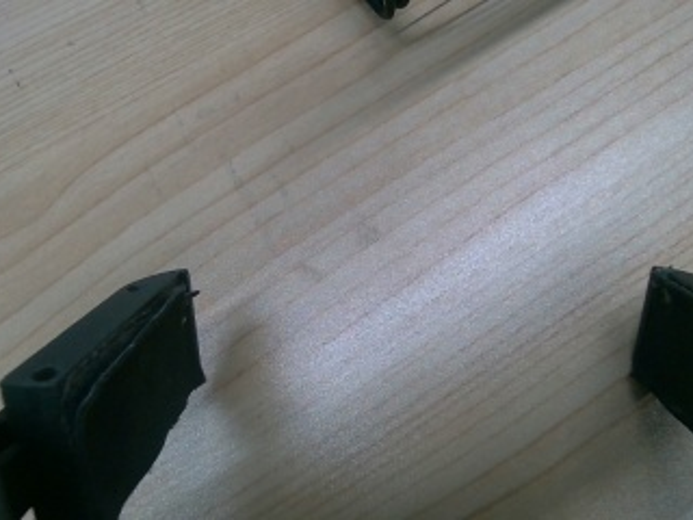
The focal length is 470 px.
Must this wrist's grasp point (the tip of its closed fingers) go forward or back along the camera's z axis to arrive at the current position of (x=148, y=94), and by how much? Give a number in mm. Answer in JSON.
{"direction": "forward", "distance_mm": 20}

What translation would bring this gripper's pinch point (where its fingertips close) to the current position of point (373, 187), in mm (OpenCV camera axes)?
(-7, -25, 3)

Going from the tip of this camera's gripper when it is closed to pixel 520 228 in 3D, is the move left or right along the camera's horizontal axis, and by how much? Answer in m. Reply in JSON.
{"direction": "right", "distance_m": 0.027}

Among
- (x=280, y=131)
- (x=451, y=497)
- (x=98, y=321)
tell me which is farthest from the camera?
(x=280, y=131)

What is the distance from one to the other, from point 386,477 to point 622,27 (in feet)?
0.416

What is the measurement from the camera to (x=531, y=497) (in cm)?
9.2

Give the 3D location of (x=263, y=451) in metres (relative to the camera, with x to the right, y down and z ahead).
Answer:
(-0.018, 0.041, 0.101)

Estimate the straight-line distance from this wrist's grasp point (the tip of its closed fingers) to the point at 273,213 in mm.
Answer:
37

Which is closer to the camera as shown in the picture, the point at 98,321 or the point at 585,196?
the point at 98,321

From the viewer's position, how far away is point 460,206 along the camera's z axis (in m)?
0.111

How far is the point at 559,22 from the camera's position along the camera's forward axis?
12.3 cm

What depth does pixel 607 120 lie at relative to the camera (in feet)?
0.372

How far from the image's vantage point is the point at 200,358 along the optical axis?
0.109 meters

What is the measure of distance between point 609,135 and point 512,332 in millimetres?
55

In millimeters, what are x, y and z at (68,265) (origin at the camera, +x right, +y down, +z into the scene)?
(-70, 1, 121)

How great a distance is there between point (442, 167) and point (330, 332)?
48 millimetres

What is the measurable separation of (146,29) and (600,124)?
130 millimetres

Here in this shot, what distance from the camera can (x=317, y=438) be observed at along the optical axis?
0.100 meters

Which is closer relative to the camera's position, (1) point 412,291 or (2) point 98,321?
(2) point 98,321

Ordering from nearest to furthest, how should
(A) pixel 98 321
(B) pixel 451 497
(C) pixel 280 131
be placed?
(A) pixel 98 321 → (B) pixel 451 497 → (C) pixel 280 131

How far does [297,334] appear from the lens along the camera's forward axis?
10.7 centimetres

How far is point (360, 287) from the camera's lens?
0.357 ft

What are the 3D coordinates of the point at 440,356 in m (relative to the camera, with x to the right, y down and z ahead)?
(0.021, 0.021, 0.102)

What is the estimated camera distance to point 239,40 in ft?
0.443

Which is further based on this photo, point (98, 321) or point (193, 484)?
point (193, 484)

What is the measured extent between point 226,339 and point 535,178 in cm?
8.2

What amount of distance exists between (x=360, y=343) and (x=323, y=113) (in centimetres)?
6.1
